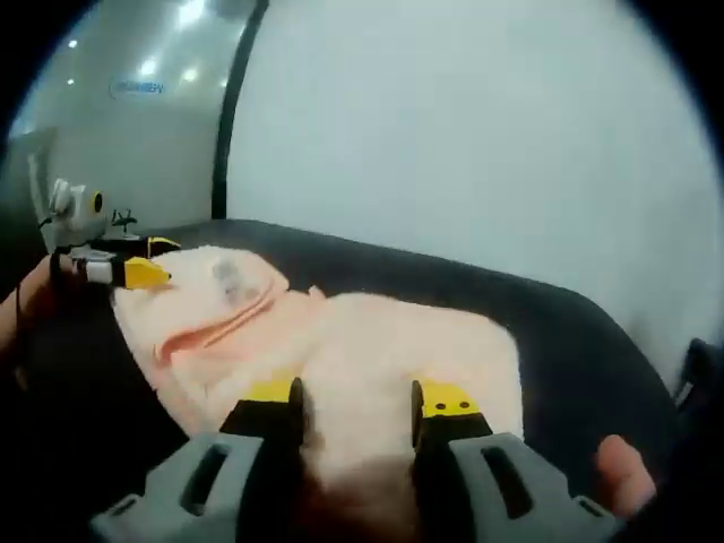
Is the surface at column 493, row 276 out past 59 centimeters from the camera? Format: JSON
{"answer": false}

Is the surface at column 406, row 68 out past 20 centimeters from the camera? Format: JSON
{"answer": true}

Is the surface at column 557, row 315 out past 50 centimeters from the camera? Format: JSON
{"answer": false}

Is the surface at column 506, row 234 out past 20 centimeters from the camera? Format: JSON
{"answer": true}

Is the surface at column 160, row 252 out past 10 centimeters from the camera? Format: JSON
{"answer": true}

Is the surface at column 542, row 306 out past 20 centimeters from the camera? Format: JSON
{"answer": true}

